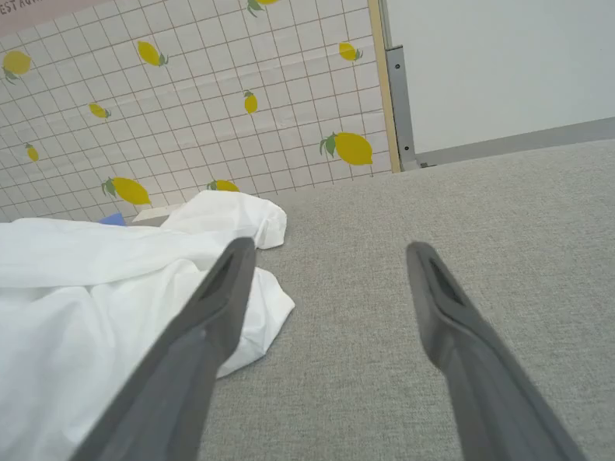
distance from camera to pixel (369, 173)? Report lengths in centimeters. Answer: 90.3 centimeters
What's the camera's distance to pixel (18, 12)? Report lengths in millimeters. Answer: 779 millimeters
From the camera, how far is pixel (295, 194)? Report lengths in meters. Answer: 0.408 meters
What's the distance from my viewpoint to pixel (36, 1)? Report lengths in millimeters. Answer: 763 millimeters
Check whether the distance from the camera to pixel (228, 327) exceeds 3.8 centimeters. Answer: yes
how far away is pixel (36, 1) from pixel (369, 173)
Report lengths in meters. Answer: 0.798 meters
